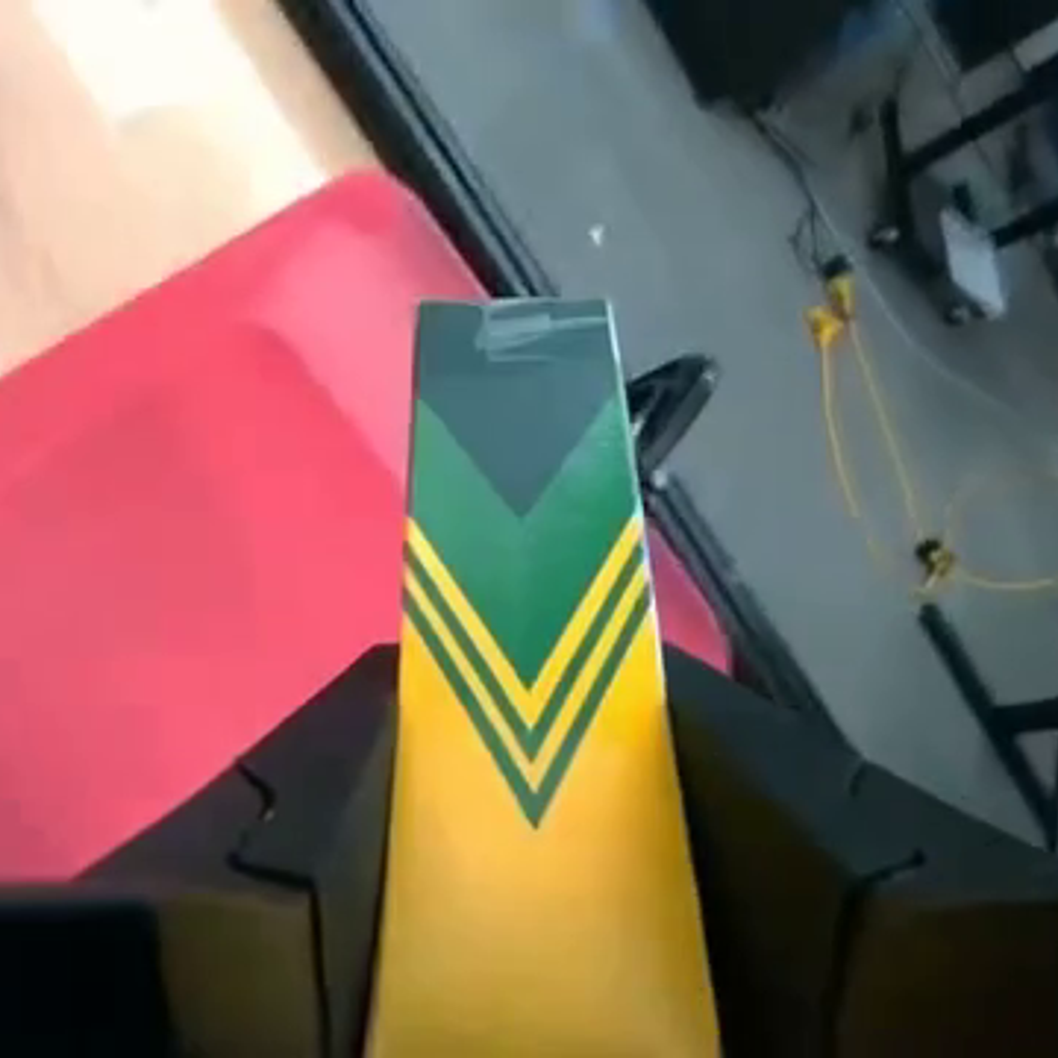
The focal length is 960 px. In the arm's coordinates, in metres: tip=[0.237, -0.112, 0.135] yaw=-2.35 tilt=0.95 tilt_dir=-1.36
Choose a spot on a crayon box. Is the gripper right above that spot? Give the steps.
Crayon box: pixel (530, 677)
Where the gripper would land: (85, 801)
Error right in the picture ≈ -0.013 m (measured parallel to the ground, though from here the point appears right of the landing spot)
Error up in the picture ≈ -0.003 m
Picture right, in the arm's axes = (cos(yaw), sin(yaw)) = (cos(-2.35), sin(-2.35)) = (-0.703, -0.711)
Picture up, in the arm's axes = (-sin(yaw), cos(yaw)) = (0.711, -0.703)
Move = error right × picture right + error up × picture up = -0.013 × (-0.703, -0.711) + (-0.003) × (0.711, -0.703) = (0.007, 0.011) m
New position = tip + move = (0.237, -0.112) + (0.007, 0.011) = (0.244, -0.101) m
Length of the move = √(0.007² + 0.011²) = 0.013 m
Lined up (within 0.02 m)? 0.013 < 0.02, so yes
